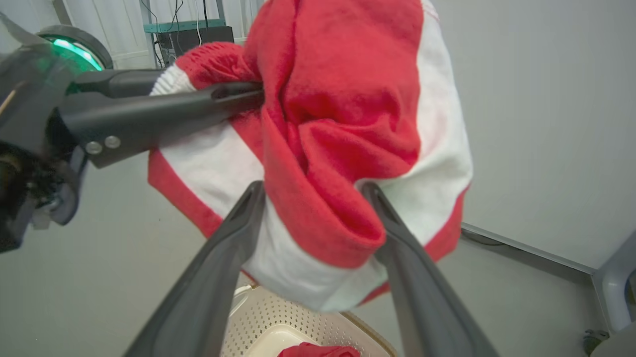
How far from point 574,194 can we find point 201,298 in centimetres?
71.7

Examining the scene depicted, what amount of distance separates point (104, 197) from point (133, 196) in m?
0.119

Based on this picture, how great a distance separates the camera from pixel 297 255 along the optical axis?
8.4 centimetres

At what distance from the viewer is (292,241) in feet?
0.276

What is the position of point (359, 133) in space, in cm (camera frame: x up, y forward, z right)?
(1.5, 8.3, 1.5)

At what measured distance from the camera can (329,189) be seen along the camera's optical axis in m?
0.078

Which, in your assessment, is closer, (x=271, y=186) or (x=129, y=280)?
(x=271, y=186)

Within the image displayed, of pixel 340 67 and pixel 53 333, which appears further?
pixel 53 333

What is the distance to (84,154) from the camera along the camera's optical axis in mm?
90

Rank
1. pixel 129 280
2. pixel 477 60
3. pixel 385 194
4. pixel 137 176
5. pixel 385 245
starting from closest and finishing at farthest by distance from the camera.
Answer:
pixel 385 245 < pixel 385 194 < pixel 477 60 < pixel 129 280 < pixel 137 176

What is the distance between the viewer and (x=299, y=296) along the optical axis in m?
0.091

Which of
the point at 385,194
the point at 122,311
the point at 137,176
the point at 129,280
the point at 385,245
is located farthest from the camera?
the point at 137,176

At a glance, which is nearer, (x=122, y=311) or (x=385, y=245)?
(x=385, y=245)

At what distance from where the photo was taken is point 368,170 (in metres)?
0.086

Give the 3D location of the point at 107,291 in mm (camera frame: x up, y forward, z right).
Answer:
(-293, 593, -530)

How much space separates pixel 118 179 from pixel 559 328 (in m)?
1.490

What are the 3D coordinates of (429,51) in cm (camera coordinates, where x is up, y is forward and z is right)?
(5.4, 10.3, 4.9)

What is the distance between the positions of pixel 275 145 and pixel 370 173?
3.6 cm

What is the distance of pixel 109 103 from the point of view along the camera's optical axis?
0.086 meters

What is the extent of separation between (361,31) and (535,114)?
0.563m

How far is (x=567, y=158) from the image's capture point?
467 mm

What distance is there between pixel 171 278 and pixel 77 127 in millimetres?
680

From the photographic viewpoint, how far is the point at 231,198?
10.1 centimetres
